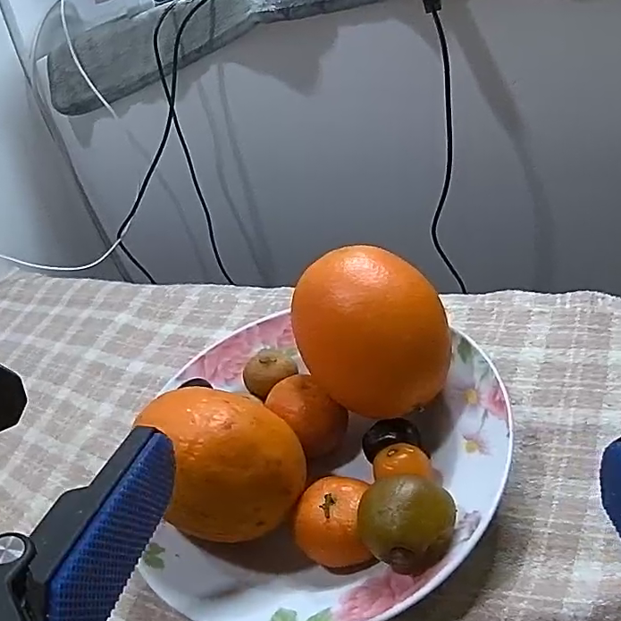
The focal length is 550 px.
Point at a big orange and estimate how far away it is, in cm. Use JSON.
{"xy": [367, 318], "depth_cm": 21.5}
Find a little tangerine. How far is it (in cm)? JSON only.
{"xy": [327, 511], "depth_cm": 18.9}
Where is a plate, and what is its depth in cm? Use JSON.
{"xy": [257, 592], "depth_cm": 18.8}
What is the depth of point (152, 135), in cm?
53.1
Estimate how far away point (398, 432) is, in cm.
22.9
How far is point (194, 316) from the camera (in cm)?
37.3
